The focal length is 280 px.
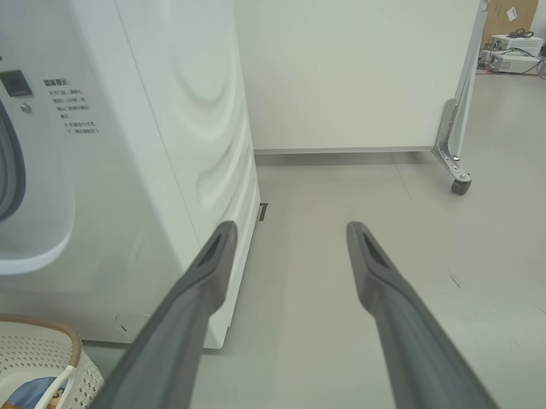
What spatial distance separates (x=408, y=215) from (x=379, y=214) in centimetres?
7.8

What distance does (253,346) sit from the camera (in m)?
0.498

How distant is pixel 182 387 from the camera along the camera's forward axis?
6.0 centimetres

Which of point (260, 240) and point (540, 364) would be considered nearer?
point (540, 364)

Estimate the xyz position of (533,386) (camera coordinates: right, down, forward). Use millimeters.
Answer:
(406, 283, 391)

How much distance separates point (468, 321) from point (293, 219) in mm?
484

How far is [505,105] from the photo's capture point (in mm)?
1531

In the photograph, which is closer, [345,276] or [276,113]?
[345,276]

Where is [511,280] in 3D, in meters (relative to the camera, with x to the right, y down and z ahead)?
(0.506, 0.160, 0.564)

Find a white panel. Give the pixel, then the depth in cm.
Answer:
[360, 74], 88.1 cm

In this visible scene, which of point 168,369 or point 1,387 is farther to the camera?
point 1,387

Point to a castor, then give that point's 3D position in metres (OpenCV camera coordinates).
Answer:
(460, 187), at (0.567, -0.053, 0.841)

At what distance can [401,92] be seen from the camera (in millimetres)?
901

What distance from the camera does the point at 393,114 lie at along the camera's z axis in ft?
3.083

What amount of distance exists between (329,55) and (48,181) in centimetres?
80.8

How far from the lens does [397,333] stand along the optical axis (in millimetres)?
70

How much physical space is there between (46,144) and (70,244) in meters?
0.121

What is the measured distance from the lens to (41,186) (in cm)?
30.8

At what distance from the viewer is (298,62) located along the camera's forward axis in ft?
2.891
